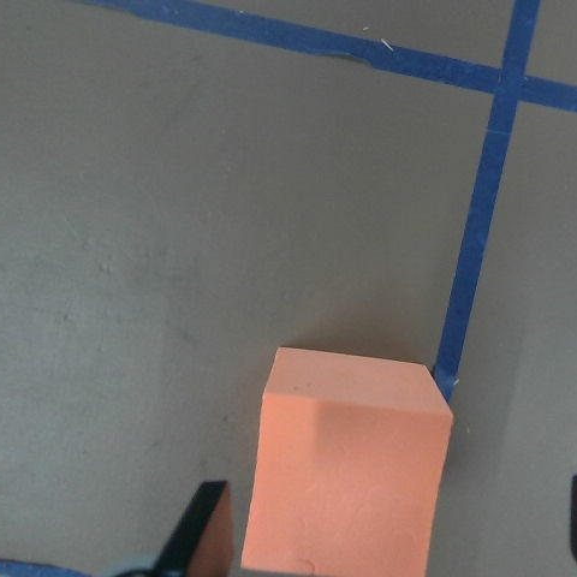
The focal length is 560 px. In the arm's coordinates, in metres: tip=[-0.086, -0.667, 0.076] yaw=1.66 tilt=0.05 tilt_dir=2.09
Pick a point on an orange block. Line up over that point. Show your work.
Orange block: pixel (348, 463)
Going straight down, the gripper lands at: (392, 470)
Error right in the image: about -0.014 m
Error up in the image: about 0.002 m
Image right, in the arm's axes = (cos(yaw), sin(yaw)) = (cos(1.66), sin(1.66)) = (-0.089, 0.996)
Image up, in the arm's axes = (-sin(yaw), cos(yaw)) = (-0.996, -0.089)
Move = error right * image right + error up * image up = -0.014 * (-0.089, 0.996) + 0.002 * (-0.996, -0.089) = (-0.001, -0.014) m
Goal = tip + move = (-0.086, -0.667) + (-0.001, -0.014) = (-0.087, -0.681) m
Length of the move = sqrt((-0.001)^2 + (-0.014)^2) = 0.014 m
Lined up to begin with (within 0.02 m)? 0.014 < 0.02, so yes
